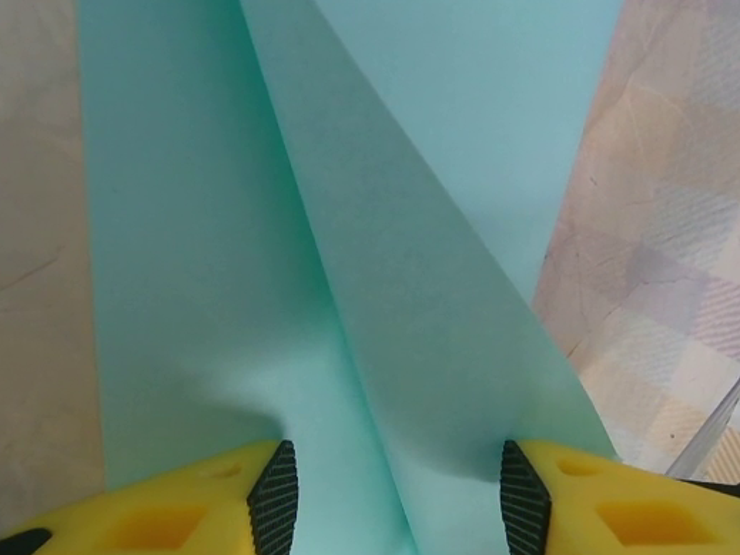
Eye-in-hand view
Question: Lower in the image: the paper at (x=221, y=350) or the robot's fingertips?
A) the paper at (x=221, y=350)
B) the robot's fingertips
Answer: B

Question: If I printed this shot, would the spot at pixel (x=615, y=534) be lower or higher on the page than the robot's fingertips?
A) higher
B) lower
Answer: B

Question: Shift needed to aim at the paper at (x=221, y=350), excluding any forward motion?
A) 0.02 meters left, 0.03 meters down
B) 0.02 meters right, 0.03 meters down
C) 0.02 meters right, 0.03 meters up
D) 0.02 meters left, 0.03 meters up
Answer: D

